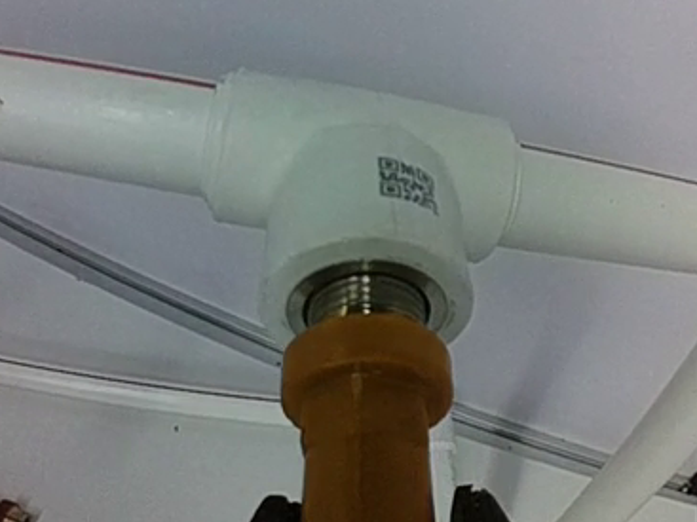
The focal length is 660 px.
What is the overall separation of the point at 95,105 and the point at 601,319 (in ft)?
1.522

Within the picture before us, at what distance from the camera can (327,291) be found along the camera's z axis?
0.369ft

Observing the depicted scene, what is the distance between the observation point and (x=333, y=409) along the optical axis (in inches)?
3.73

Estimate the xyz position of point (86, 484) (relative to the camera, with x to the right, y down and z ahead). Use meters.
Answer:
(-0.199, 0.173, 0.454)

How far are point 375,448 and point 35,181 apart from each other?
637 millimetres

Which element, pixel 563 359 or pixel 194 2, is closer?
pixel 194 2

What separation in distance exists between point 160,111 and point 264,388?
1.511 feet

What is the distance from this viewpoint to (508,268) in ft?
1.654

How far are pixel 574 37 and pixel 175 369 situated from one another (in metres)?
0.419

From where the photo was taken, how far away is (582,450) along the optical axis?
583mm

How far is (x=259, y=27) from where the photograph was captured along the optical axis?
450 millimetres

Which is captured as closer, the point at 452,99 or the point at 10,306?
the point at 452,99

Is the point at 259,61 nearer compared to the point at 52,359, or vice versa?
the point at 259,61

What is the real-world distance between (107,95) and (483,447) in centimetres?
50.9

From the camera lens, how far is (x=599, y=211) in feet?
0.488

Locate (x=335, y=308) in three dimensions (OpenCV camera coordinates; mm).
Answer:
(-2, 8, 109)

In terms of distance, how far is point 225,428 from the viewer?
525 mm

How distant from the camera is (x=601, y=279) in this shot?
0.482 metres

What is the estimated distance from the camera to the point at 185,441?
506 millimetres

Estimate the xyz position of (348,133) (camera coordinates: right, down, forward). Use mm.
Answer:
(0, -26, 131)

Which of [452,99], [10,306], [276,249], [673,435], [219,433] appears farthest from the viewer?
[10,306]

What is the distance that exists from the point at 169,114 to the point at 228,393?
1.473ft

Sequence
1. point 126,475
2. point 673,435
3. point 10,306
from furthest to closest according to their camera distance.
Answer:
1. point 10,306
2. point 126,475
3. point 673,435
